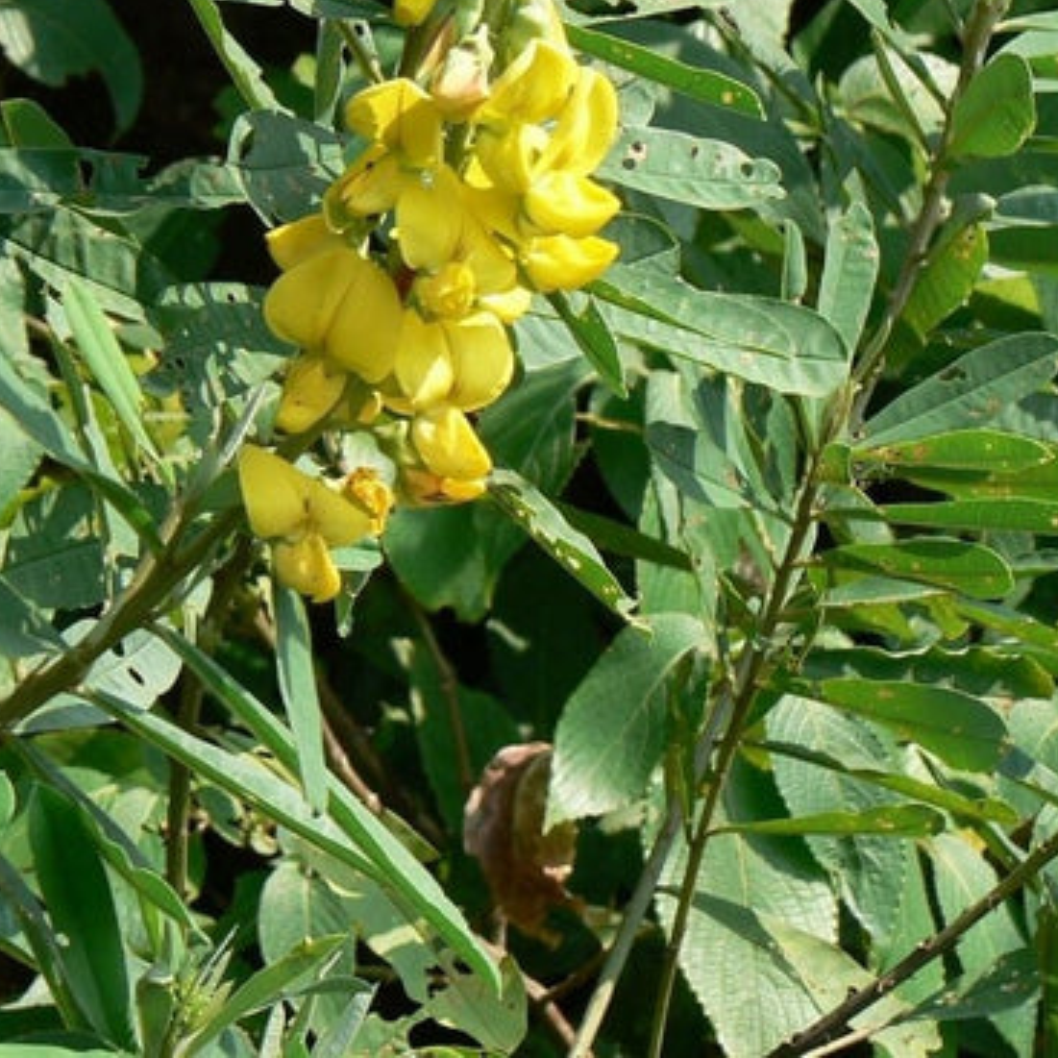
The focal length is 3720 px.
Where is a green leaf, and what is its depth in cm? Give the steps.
Position in the image: (318, 831)
Endpoints: (93, 693), (497, 970)
Size in pixels = √((497 - 93)² + (970 - 693)²) = 490 px
Actual size ≈ 7.2 cm
Depth = focal length · actual size / size in pixels = 3720 · 7.2 / 490 = 54.7 cm
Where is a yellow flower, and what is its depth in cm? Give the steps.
Position in the image: (298, 520)
Endpoints: (246, 445), (338, 589)
Size in pixels = √((338 - 246)² + (589 - 445)²) = 171 px
Actual size ≈ 2.5 cm
Depth = focal length · actual size / size in pixels = 3720 · 2.5 / 171 = 54.4 cm
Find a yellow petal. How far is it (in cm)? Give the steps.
Position in the image: (566, 260)
Endpoints: (520, 263), (618, 252)
Size in pixels = √((618 - 520)² + (263 - 252)²) = 99 px
Actual size ≈ 1.4 cm
Depth = focal length · actual size / size in pixels = 3720 · 1.4 / 99 = 52.6 cm
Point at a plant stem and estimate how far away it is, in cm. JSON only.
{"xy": [59, 667], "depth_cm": 57.1}
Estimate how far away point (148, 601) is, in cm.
56.5
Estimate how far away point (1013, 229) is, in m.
0.72
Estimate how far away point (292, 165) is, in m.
0.58
